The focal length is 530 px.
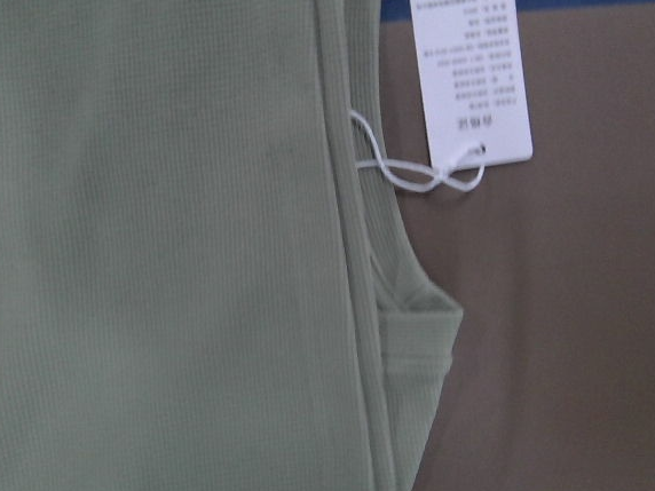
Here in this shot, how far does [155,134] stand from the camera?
0.207m

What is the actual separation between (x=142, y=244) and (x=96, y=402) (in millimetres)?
69

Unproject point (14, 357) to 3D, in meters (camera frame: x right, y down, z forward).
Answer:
(-0.129, 0.046, 0.219)

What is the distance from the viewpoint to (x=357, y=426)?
8.36 inches

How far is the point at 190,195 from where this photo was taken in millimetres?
209

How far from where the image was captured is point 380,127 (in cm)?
21.0

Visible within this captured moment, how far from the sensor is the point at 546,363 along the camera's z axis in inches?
8.53

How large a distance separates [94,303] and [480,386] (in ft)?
0.529

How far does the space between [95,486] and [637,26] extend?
28.7 centimetres

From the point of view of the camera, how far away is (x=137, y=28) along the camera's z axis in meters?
0.204

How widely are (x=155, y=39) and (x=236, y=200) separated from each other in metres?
0.069

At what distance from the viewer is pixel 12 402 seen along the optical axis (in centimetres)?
22.0

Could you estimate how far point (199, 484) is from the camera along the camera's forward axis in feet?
0.717

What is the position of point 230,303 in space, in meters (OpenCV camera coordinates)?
(-0.038, 0.023, 0.211)

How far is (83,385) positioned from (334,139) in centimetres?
14.3

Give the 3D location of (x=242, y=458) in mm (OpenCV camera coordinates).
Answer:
(-35, 87, 216)

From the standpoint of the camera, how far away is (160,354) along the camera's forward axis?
21.4 centimetres

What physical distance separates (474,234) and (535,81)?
6.4cm
